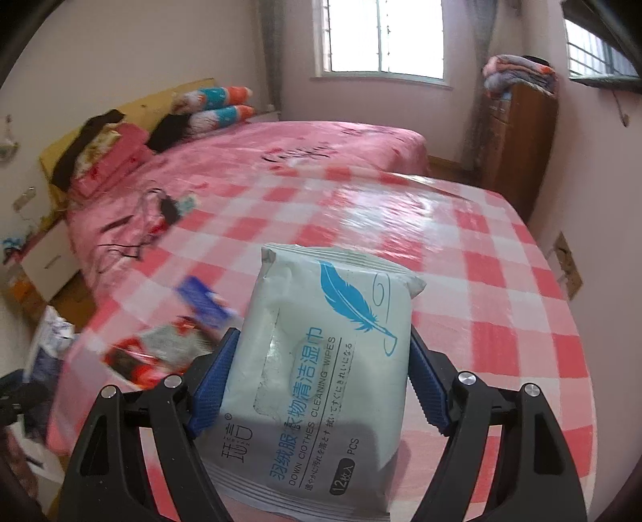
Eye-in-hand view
Question: Checking: how far is the checked table at (502, 305) from the blue feather at (348, 299) in cm? Just the number.
Answer: 21.6

Question: Depth estimate for the spot at pixel (189, 227), please. Measure in cm. Just the number.
Answer: 36.6

Question: In this image, which is closer: the checked table at (502, 305) or the blue feather at (348, 299)?
Answer: blue feather

